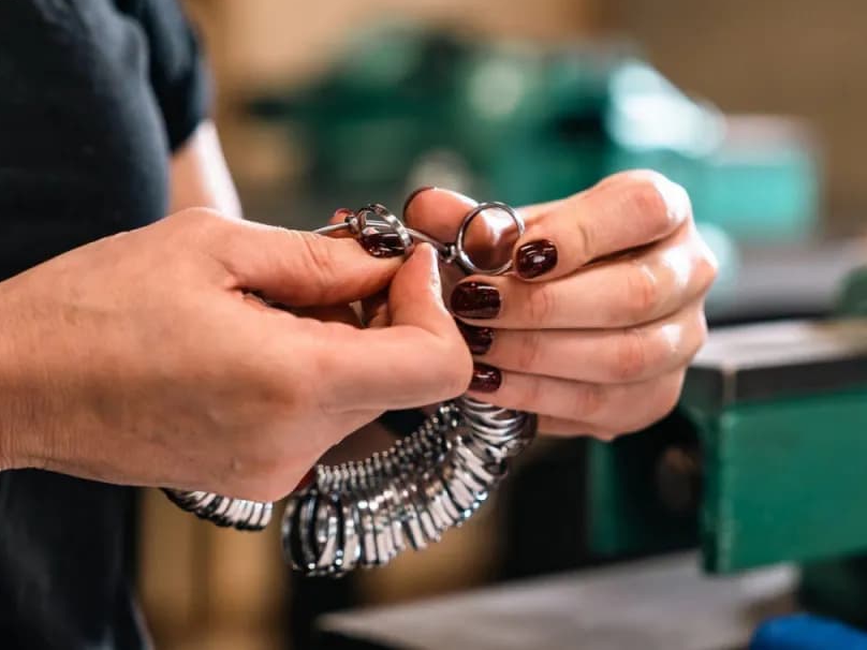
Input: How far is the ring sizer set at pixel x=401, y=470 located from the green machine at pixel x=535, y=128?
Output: About 100 centimetres.
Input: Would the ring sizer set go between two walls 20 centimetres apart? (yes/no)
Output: yes
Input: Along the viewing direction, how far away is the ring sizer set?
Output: Roughly 71 centimetres.
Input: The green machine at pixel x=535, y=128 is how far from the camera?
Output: The camera is 169 centimetres from the green machine at pixel x=535, y=128.
